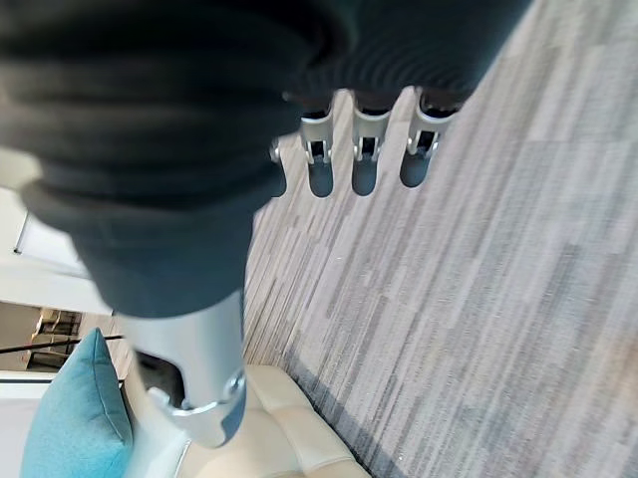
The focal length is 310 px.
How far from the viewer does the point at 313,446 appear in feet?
2.243

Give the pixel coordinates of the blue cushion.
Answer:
[75, 418]

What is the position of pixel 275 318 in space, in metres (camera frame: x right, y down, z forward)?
(-0.114, 0.258, 1.255)

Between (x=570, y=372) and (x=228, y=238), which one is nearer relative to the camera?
(x=228, y=238)

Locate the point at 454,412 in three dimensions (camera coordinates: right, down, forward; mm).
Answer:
(314, 334, 663)

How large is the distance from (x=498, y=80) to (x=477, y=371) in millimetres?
702

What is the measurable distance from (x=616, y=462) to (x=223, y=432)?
0.674 metres

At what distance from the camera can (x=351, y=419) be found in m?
0.856

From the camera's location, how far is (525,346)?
0.597 metres

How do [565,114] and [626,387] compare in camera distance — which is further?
[565,114]

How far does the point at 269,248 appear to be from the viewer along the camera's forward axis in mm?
1444

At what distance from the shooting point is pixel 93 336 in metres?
0.818

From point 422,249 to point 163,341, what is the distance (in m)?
0.834

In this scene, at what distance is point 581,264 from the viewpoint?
1.848 feet

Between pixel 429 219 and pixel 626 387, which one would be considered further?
pixel 429 219

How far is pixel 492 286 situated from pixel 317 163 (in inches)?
25.57

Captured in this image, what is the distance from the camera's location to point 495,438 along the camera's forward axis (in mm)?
594

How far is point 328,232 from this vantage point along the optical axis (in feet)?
3.749
